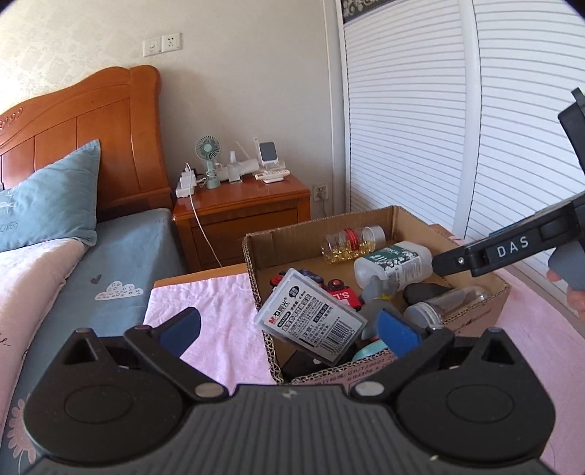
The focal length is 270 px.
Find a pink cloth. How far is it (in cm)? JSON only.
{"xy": [228, 352], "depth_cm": 28.7}
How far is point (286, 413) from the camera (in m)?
0.052
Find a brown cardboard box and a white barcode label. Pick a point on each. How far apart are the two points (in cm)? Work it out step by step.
Brown cardboard box: at (273, 251), depth ≈ 39.7 cm
White barcode label: at (299, 312), depth ≈ 21.5 cm
Offset in the image plane ≈ 5.5 cm
Depth offset = 39.7 - 21.5 = 18.2 cm
Distance = √(offset in the image plane² + depth offset²) = √(5.5² + 18.2²) = 19.0 cm
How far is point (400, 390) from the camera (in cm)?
6.0
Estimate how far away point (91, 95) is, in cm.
76.4
